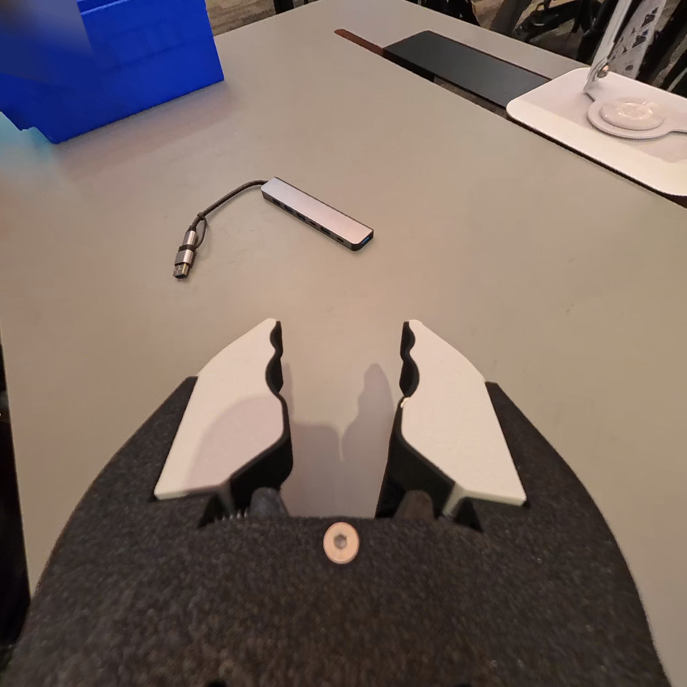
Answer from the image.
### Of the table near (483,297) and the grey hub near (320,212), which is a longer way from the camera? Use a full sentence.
Checking the table near (483,297) against the grey hub near (320,212), the farther from the camera turns out to be the grey hub.

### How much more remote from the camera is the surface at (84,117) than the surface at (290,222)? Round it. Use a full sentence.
The depth gap between the surface at (290,222) and the farther surface at (84,117) is 10 cm.

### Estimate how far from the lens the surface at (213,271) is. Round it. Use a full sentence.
The surface at (213,271) lies at roughly 28 cm from the camera.

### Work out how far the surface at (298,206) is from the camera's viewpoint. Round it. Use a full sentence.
The surface at (298,206) lies at roughly 30 cm from the camera.

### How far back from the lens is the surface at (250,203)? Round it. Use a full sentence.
The camera sees the surface at (250,203) at a depth of 32 cm.

